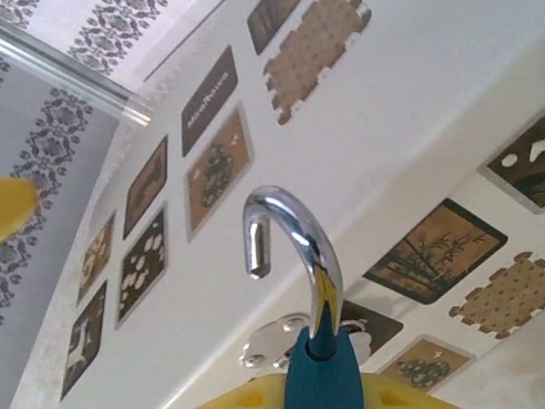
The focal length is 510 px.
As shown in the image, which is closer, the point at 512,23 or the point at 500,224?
the point at 512,23

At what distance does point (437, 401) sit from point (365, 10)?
97mm

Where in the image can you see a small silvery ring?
(278, 346)

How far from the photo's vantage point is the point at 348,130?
0.376 feet

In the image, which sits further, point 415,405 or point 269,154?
point 269,154

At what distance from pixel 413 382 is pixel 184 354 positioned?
0.07 metres

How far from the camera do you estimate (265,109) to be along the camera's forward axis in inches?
6.15

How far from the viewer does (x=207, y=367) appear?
0.13 metres

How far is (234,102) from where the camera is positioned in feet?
0.59

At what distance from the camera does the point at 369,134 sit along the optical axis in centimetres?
10.8

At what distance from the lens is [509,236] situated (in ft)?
0.40

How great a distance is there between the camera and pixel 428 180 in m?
0.10

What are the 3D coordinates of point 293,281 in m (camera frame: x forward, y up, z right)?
(0.111, -0.017, 0.005)

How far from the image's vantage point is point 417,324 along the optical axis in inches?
5.45

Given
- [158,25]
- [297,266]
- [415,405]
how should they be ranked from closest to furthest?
[415,405]
[297,266]
[158,25]

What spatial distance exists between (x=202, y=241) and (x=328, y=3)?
3.18 inches

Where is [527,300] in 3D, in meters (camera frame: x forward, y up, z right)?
(0.140, -0.028, 0.074)

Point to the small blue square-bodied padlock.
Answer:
(324, 395)

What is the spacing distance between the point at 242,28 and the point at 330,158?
0.373 ft
